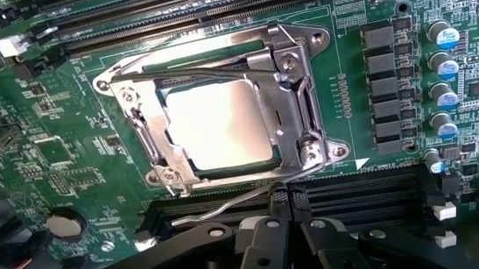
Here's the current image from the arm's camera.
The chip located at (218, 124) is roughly 1.7 in across.
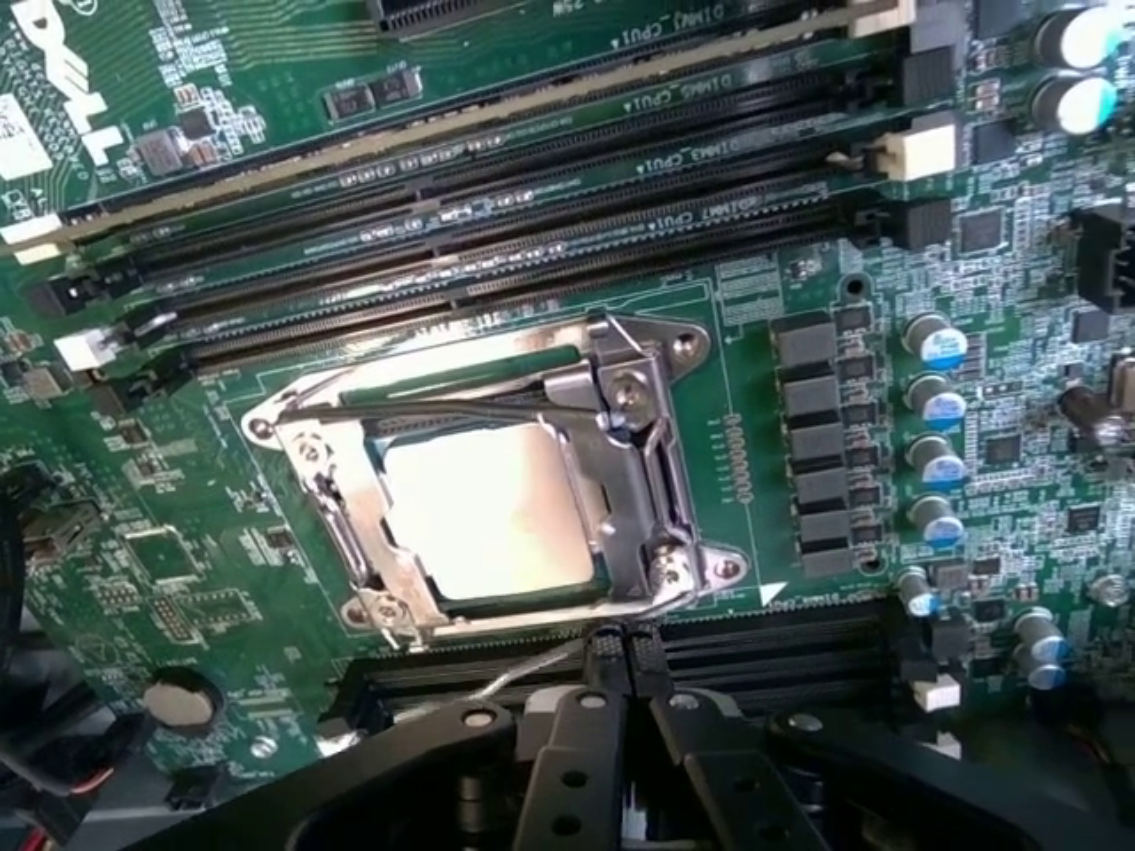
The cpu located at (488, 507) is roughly 1.7 in across.
